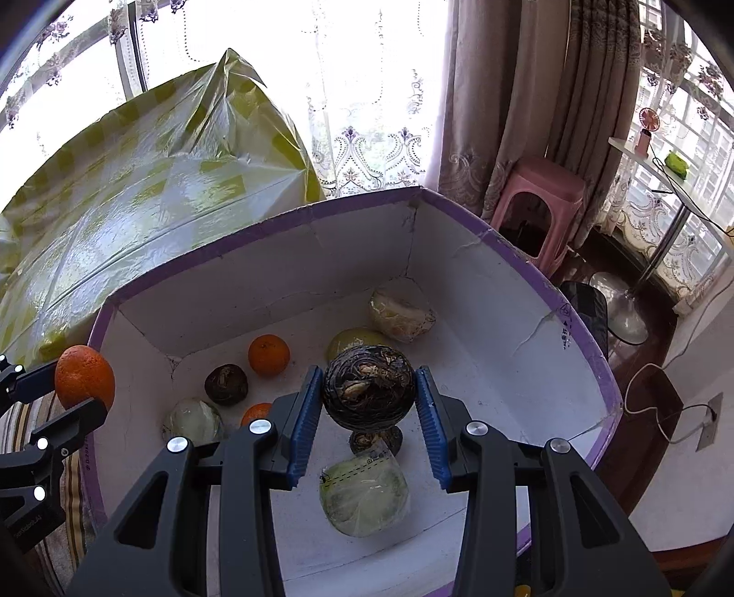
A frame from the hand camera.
Query: Okay, the pink stool @ 547,177 versus the point at 380,422: which one's closer to the camera?
Result: The point at 380,422
Query: How far from the pink stool @ 547,177 is the dark round fruit @ 368,388? [centimetres] Round it.
Result: 103 cm
Query: From where this photo was taken, how far away is the dark round fruit @ 368,388? [centimetres] Round it.
Result: 11 cm
Query: Is the camera more than 200 cm away from the point at 317,159? True or false?
Result: False
Query: I'd like to know which is nearer the camera: the point at 435,228 or the point at 353,520.
Result: The point at 353,520
Query: closest to cam between the point at 345,287 and the point at 360,168?
Result: The point at 345,287
